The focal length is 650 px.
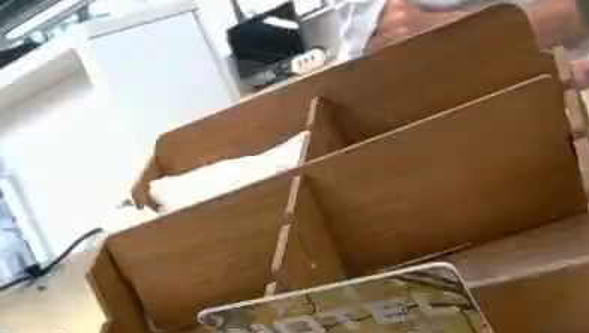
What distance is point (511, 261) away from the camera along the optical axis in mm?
233

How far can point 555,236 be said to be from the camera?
237mm

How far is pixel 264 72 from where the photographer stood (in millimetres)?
3016

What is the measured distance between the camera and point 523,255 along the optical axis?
9.16 inches

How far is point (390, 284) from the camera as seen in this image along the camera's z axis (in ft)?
0.404
